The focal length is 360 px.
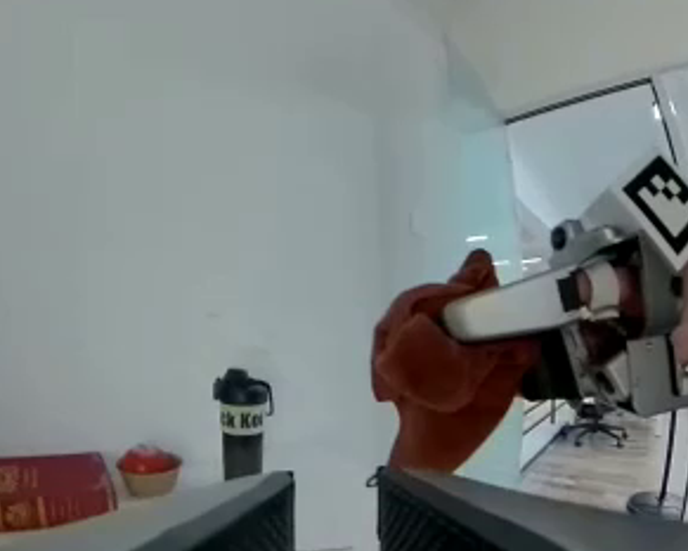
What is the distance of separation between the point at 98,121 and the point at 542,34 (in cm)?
225.2

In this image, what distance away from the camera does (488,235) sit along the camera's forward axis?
1.71 meters

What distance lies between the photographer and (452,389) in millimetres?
196

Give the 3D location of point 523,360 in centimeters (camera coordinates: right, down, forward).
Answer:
(11.4, 5.2, 20.9)

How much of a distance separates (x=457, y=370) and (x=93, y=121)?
76.6cm

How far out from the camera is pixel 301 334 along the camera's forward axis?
871 mm

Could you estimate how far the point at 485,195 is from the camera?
1.76m

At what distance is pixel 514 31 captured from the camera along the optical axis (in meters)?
1.80

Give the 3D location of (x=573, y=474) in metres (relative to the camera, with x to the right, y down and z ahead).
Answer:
(1.898, 1.580, 2.392)

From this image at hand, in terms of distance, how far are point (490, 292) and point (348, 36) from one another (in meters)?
1.31

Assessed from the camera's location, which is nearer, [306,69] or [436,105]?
[306,69]

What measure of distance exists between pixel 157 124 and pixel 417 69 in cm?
122.1

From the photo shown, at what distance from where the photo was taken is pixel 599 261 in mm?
189

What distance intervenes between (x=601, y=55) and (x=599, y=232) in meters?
2.23

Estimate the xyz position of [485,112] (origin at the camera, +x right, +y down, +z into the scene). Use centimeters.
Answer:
(83.2, -96.1, 195.0)

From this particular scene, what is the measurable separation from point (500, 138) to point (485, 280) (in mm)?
2167

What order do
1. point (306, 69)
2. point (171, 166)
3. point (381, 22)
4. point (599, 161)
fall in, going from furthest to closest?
point (599, 161) > point (381, 22) > point (306, 69) > point (171, 166)

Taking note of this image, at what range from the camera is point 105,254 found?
581 millimetres

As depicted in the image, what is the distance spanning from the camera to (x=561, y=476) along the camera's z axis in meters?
2.38

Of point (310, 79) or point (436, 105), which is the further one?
point (436, 105)

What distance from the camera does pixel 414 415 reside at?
0.22 m

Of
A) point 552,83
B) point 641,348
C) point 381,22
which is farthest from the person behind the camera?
point 552,83
